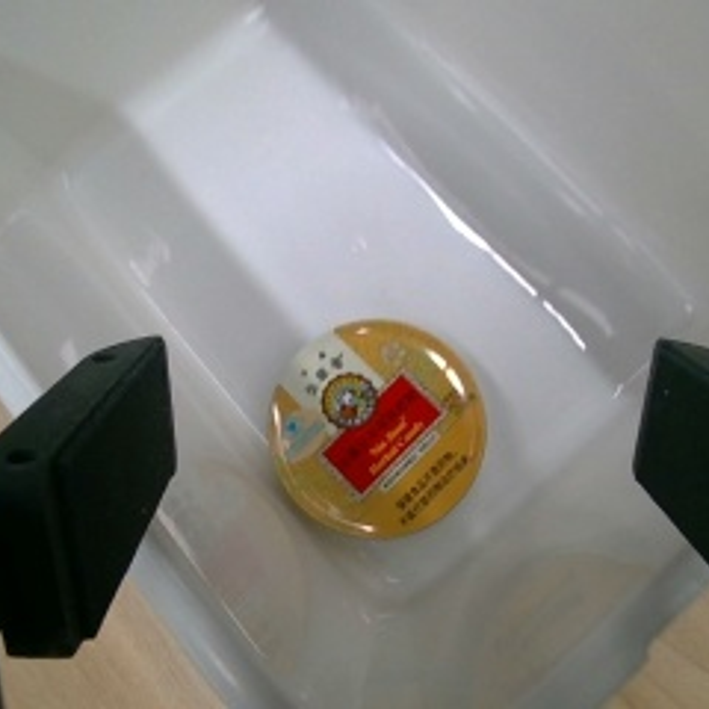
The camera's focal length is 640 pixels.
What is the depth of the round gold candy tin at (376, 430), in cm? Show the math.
True span ≈ 7.1 cm
Edge pixels: (376, 320), (376, 536)
Span in the image = 536 - 320 = 216 px
Depth = focal length · true span / span in the image = 640 · 7.1 / 216 = 21.0 cm
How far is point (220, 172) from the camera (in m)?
0.255
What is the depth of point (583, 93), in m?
0.216
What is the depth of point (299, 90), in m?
0.259
